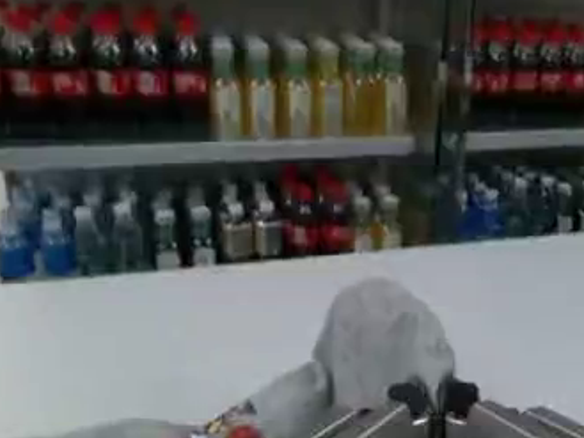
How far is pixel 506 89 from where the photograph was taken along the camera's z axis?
1329 millimetres

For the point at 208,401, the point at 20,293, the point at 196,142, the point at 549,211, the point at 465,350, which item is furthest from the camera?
the point at 549,211

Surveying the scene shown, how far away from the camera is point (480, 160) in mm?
1551

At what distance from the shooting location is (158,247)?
131.9 cm

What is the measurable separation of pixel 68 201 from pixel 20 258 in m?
0.162

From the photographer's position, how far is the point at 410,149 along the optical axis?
132.0 centimetres

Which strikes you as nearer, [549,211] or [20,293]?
[20,293]

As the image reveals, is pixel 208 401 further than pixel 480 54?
No

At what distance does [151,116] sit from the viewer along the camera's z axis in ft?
4.099

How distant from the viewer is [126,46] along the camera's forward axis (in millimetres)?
1210

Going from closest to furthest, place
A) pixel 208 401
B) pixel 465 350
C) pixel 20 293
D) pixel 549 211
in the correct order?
pixel 208 401
pixel 465 350
pixel 20 293
pixel 549 211

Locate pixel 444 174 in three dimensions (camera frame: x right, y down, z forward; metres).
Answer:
(0.330, -0.096, 1.234)

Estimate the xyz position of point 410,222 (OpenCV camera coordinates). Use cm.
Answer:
(29.0, 0.8, 139.6)

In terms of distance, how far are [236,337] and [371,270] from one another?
15.3cm

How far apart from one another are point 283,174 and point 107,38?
46.8cm

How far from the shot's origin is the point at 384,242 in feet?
4.548

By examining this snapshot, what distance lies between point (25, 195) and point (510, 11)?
1.308m

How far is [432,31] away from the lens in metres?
1.187

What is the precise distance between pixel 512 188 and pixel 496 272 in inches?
37.99

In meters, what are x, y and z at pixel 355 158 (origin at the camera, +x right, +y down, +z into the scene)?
(0.168, -0.154, 1.508)

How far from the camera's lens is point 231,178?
4.911 ft

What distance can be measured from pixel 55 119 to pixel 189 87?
0.836 ft
